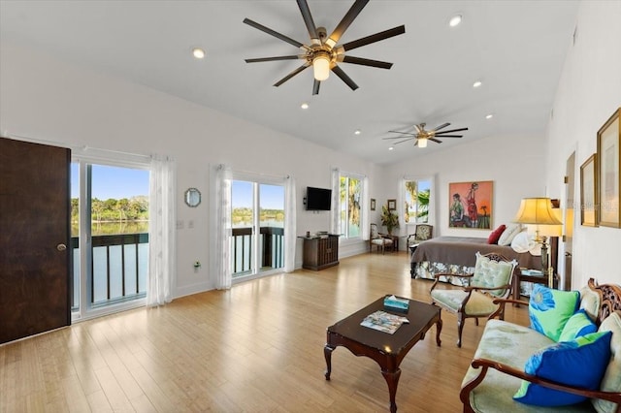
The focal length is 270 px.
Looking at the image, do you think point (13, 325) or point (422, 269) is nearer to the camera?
point (13, 325)

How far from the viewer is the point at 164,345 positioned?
2.74 m

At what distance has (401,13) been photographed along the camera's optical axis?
275 cm

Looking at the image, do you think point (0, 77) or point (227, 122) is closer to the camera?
point (0, 77)

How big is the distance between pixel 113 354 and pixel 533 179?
30.0 ft

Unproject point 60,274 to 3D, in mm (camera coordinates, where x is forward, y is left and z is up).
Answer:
(3100, 2868, -785)

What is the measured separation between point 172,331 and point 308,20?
3.40 meters

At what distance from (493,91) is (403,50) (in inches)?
94.9

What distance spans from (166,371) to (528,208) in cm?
414

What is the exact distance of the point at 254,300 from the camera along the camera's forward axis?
409 centimetres

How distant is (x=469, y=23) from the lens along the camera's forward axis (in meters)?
2.95

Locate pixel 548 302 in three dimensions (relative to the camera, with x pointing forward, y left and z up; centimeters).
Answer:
(200, -177, -72)

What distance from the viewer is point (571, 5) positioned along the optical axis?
108 inches

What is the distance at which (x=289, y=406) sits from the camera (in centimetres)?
192

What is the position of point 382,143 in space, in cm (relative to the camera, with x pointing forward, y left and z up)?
(713, -191, 165)

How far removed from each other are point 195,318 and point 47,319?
1.54 metres

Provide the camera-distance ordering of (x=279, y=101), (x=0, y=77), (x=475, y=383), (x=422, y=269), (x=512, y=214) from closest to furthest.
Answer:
(x=475, y=383) < (x=0, y=77) < (x=279, y=101) < (x=422, y=269) < (x=512, y=214)

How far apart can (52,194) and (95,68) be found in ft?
5.24

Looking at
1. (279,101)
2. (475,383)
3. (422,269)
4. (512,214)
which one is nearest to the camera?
(475,383)

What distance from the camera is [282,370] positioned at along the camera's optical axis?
234 cm

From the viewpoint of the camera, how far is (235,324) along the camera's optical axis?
3254mm

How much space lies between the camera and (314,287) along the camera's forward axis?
15.7 feet

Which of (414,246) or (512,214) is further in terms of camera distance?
(512,214)
